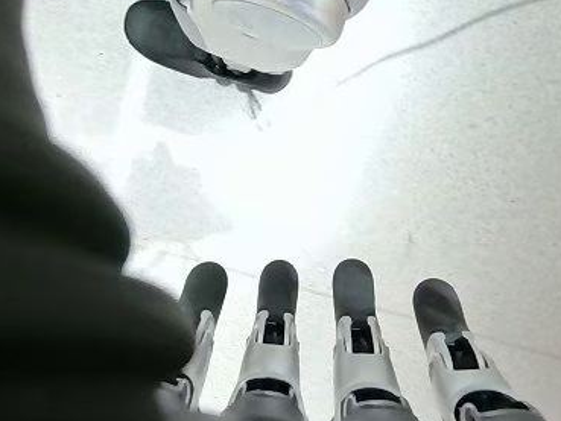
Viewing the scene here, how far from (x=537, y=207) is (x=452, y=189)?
9.9cm

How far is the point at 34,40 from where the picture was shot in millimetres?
463

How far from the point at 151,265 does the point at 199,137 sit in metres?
0.157

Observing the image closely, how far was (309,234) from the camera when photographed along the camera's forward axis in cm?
52.4

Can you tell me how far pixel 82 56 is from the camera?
1.545 feet

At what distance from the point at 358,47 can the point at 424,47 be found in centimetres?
6.9

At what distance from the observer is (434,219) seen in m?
0.525

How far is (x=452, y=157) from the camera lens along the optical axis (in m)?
0.513

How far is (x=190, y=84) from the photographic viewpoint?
48.7 centimetres

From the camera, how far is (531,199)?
0.519 m

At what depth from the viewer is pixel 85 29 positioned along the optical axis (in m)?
0.466

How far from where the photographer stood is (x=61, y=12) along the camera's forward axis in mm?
461

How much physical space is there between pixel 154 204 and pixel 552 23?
0.455 metres

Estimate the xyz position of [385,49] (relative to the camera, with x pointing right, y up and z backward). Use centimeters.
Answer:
(10.8, 16.4, -49.5)

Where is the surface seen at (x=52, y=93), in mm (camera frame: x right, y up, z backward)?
(-233, 118, -475)

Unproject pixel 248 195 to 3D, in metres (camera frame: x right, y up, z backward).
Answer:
(-0.036, 0.016, -0.512)

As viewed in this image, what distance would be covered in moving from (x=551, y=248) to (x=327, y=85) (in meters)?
0.318
